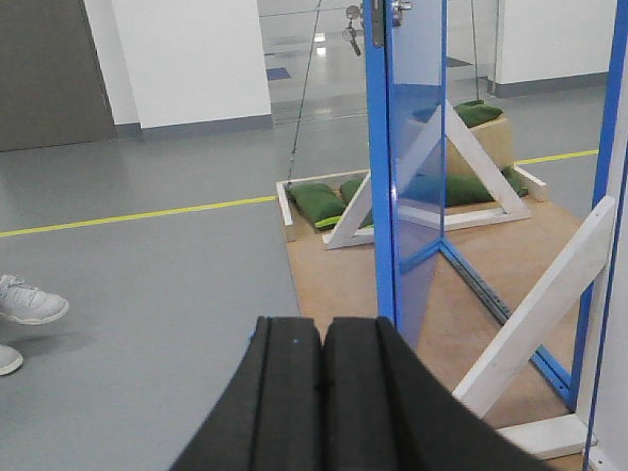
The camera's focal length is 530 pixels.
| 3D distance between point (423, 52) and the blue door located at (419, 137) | 0.22 metres |
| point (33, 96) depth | 4.11 metres |
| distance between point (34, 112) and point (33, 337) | 2.93 metres |
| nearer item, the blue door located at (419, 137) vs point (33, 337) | The blue door located at (419, 137) |
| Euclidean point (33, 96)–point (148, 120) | 0.93 metres |
